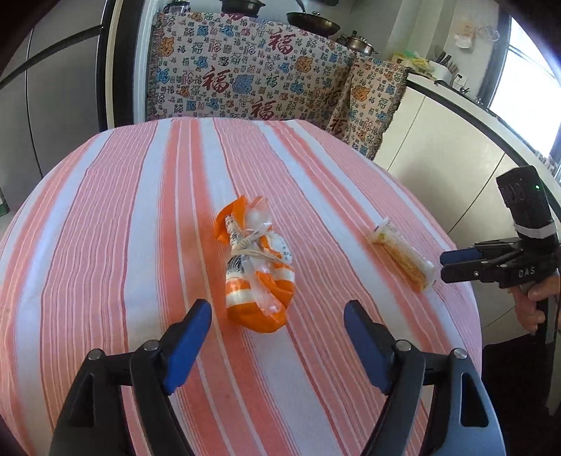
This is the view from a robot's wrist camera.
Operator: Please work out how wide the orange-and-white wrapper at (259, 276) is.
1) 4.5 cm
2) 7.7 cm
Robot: 1
